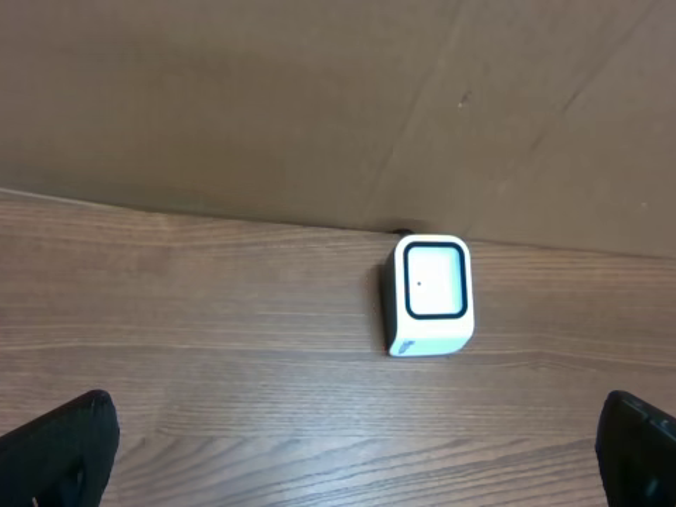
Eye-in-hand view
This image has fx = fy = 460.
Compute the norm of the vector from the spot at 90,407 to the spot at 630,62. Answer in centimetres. The distance is about 46.2 centimetres.
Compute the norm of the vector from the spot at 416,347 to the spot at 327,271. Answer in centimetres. The distance is about 14.2 centimetres.
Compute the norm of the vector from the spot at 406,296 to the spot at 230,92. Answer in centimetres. The distance is about 26.9 centimetres.
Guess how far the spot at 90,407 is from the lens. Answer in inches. The camera is 3.5 inches from the spot at 90,407.
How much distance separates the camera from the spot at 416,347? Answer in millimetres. That's 511 millimetres.
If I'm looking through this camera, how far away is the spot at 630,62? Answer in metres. Its depth is about 0.384 metres.
